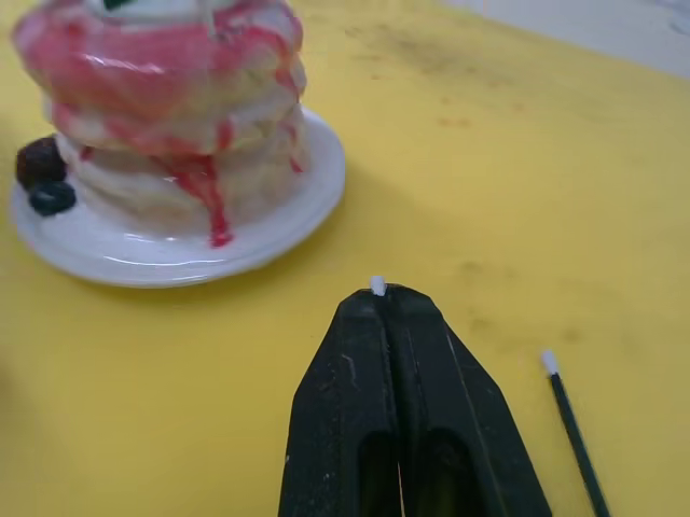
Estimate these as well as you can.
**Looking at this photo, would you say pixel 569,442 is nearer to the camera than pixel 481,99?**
Yes

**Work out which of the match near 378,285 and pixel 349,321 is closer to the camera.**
Pixel 349,321

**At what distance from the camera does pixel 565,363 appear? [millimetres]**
134 millimetres

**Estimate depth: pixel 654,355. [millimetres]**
139 millimetres

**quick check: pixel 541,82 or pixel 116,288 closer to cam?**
Pixel 116,288

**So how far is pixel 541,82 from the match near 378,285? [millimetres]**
248 millimetres

